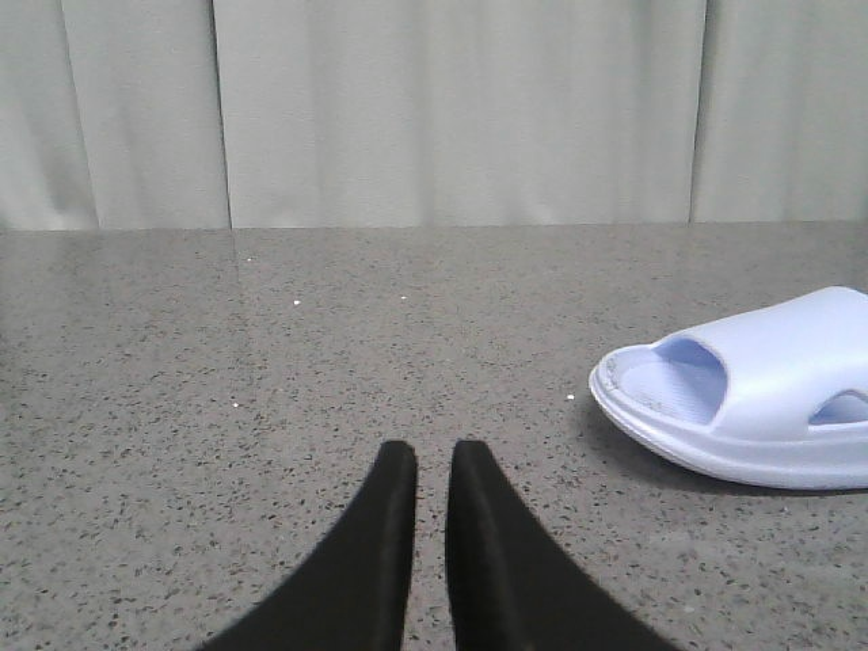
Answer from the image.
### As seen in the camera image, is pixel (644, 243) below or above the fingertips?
Pixel (644, 243) appears above the fingertips in the camera image.

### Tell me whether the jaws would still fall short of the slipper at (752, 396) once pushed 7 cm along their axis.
yes

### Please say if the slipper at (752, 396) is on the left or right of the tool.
Right, judging by the image.

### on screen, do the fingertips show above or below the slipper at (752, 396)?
In the image, the fingertips are below the slipper at (752, 396).

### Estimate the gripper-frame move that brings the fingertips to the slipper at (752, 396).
It's 12.3 cm right, 5.3 cm down and 12.8 cm forward in the gripper's frame.

